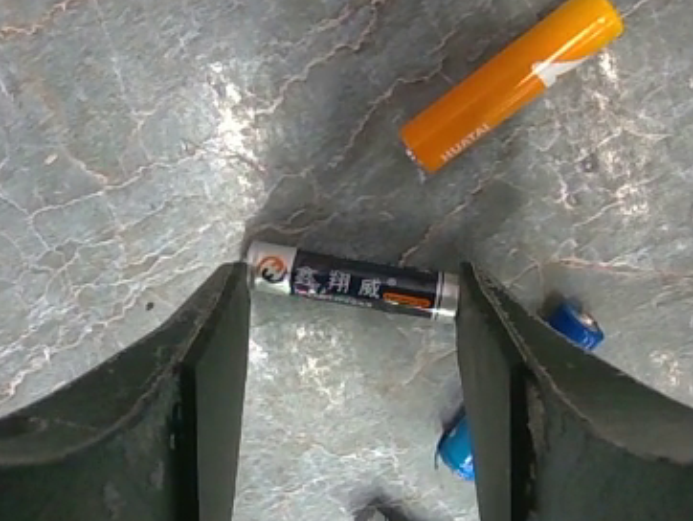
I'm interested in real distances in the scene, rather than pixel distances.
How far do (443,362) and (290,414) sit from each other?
36mm

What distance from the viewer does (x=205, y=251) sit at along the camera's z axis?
157 mm

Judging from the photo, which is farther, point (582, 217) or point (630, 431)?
point (582, 217)

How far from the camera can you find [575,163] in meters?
0.14

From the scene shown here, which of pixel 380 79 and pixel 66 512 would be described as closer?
pixel 66 512

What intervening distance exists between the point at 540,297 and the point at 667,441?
8.4 centimetres

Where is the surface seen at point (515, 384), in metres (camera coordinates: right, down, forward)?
(0.022, 0.016, 0.096)

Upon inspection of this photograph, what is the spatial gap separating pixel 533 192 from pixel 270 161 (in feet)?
0.17

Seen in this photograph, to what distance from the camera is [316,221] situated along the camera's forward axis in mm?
152

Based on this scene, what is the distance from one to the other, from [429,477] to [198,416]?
8.6 centimetres

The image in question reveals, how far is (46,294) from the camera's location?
0.544ft

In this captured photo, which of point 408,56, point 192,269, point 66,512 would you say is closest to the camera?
point 66,512

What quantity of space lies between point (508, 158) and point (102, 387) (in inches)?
3.40

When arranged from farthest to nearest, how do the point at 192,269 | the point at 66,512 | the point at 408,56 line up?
the point at 192,269 → the point at 408,56 → the point at 66,512

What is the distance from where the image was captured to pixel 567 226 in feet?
0.48

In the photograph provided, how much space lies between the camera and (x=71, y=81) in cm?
14.7

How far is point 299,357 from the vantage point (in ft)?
0.54

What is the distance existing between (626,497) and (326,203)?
0.328 feet

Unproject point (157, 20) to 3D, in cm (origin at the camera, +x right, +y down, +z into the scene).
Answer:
(-3.6, -4.6, 14.1)

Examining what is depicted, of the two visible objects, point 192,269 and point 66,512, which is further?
point 192,269

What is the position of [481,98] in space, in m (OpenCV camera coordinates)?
(0.024, -0.029, 0.130)

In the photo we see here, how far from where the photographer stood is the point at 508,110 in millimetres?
131

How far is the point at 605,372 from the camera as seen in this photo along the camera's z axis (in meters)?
0.09
